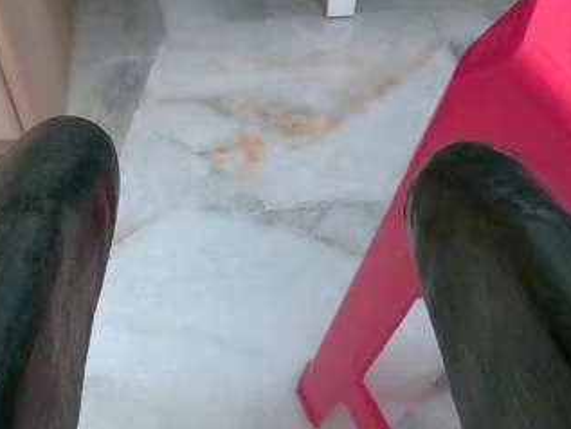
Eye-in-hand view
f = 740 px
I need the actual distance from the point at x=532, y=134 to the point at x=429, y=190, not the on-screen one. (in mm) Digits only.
205

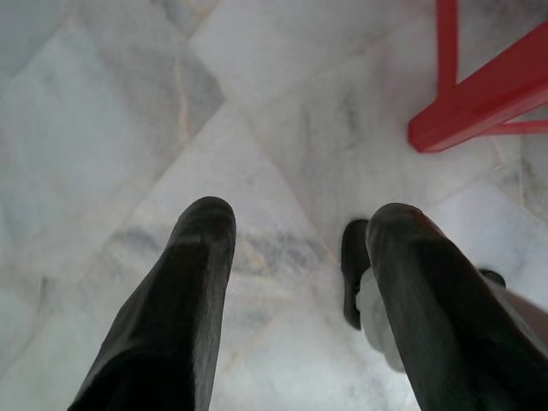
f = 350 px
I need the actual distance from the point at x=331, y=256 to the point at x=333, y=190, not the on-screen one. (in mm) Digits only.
120

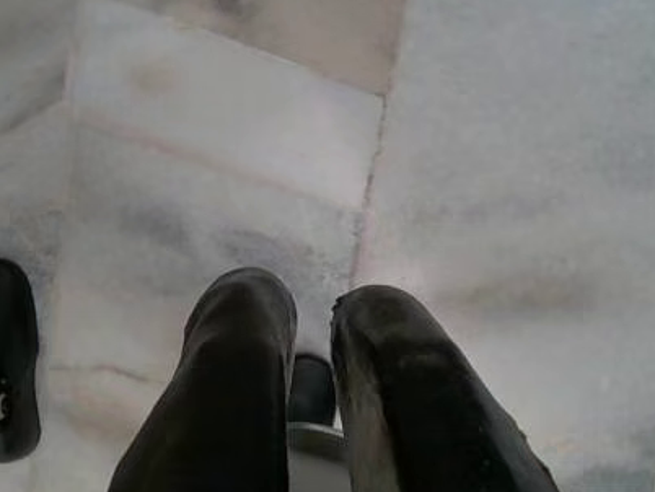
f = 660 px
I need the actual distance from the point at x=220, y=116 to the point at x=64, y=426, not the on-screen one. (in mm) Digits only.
341

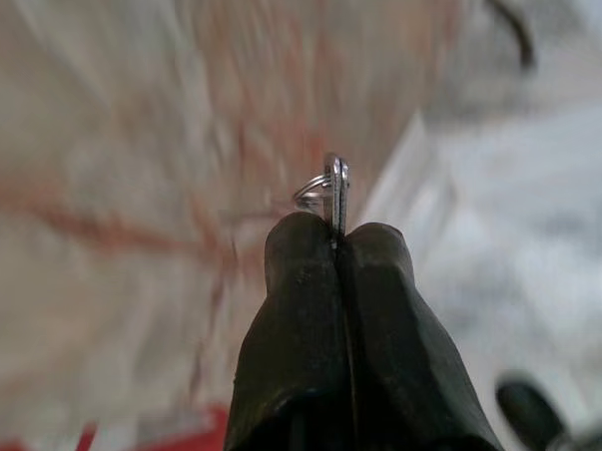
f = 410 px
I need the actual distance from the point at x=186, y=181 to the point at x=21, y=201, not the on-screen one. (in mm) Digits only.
94

